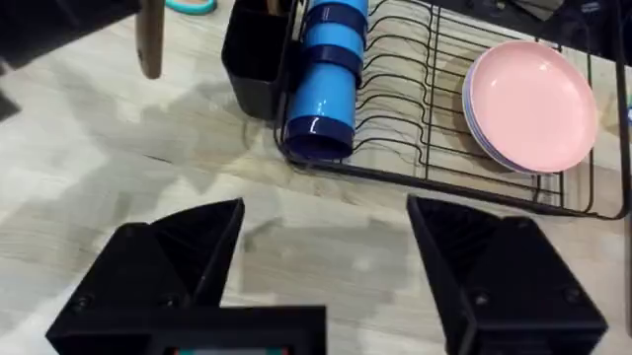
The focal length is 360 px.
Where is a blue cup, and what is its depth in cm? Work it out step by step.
Position in the image: (326, 80)
Endpoints: (317, 157), (327, 64)
Span in pixels = √((327 - 317)² + (157 - 64)²) = 94 px
Actual span ≈ 10.3 cm
Distance from the camera = focal length · actual span / span in pixels = 360 · 10.3 / 94 = 39.4 cm
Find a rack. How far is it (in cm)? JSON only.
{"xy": [427, 110], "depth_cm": 48.5}
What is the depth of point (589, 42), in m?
1.628
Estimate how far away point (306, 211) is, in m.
0.427
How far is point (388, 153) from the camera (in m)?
0.463
